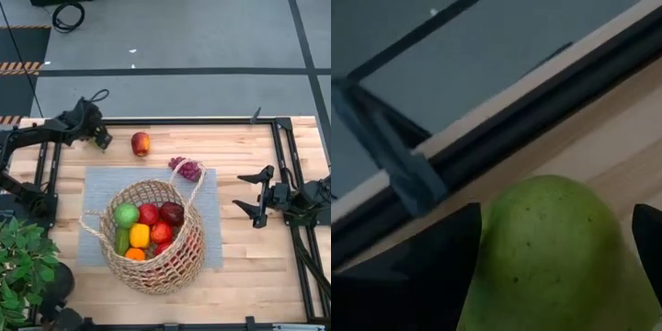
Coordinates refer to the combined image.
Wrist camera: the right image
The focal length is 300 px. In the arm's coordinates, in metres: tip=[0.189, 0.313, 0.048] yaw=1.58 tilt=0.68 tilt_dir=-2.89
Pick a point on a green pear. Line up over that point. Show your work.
Green pear: pixel (547, 248)
Where the gripper would land: (563, 220)
Error right in the image ≈ -0.004 m
Error up in the image ≈ -0.011 m
Image right, in the arm's axes = (cos(yaw), sin(yaw)) = (cos(1.58), sin(1.58)) = (-0.009, 1.000)
Image up, in the arm's axes = (-sin(yaw), cos(yaw)) = (-1.000, -0.009)
Move = error right * image right + error up * image up = -0.004 * (-0.009, 1.000) + (-0.011) * (-1.000, -0.009) = (0.011, -0.004) m
New position = tip + move = (0.189, 0.313) + (0.011, -0.004) = (0.200, 0.309) m
Distance to move = sqrt(0.011^2 + (-0.004)^2) = 0.012 m
Already lined up (within 0.02 m)? 0.012 < 0.02, so yes
